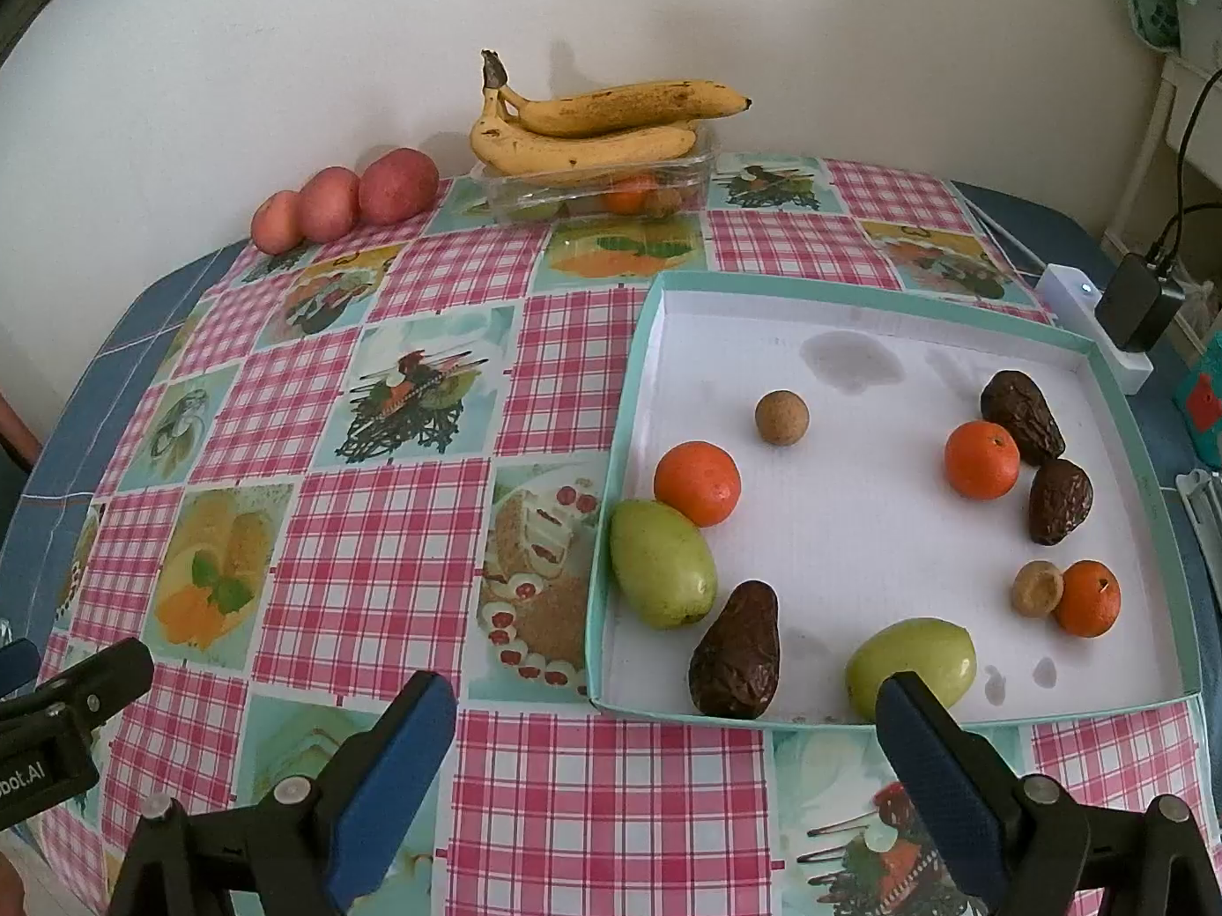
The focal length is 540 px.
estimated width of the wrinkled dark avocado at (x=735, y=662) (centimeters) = 2.9
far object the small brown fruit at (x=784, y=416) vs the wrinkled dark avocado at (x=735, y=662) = small brown fruit
